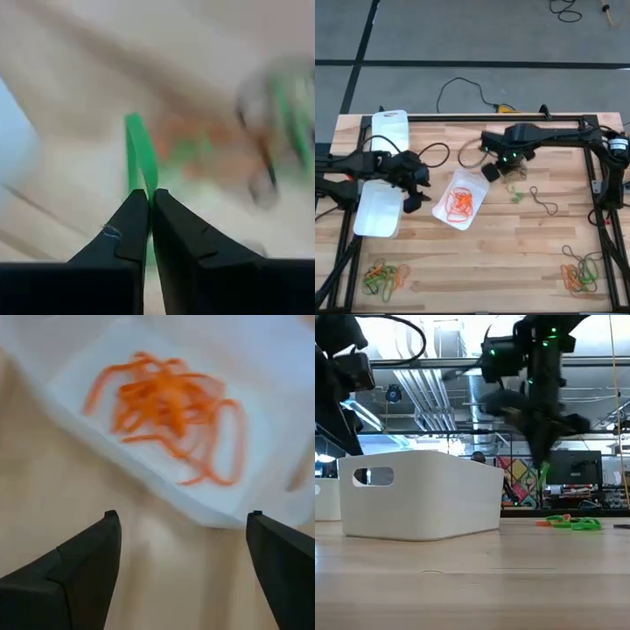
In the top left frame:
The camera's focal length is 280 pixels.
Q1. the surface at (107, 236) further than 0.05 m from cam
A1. Yes.

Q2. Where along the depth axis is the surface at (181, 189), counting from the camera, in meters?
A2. 0.208 m.

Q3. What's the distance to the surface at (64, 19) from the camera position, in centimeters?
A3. 17.3 cm.

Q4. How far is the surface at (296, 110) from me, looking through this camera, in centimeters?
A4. 19.3 cm.

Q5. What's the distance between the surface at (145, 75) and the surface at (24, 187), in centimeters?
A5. 12.0 cm.

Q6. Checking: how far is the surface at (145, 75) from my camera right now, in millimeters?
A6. 185 mm.

